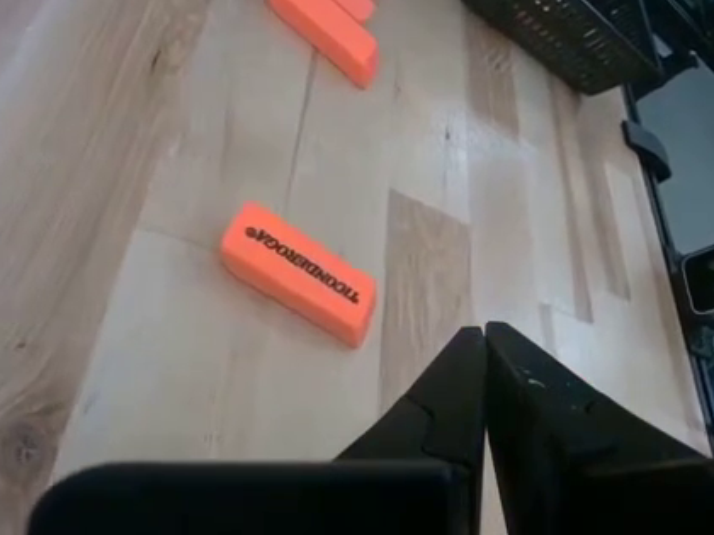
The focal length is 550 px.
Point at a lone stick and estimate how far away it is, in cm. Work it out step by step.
Pixel: (298, 272)
Opposite edges: (228, 227), (370, 320)
Span in pixels = √((370 - 228)² + (320 - 227)²) = 170 px
True span ≈ 5.4 cm
Depth = focal length · true span / span in pixels = 550 · 5.4 / 170 = 17.5 cm
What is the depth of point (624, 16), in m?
0.41
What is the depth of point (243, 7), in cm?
22.2
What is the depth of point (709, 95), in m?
3.68
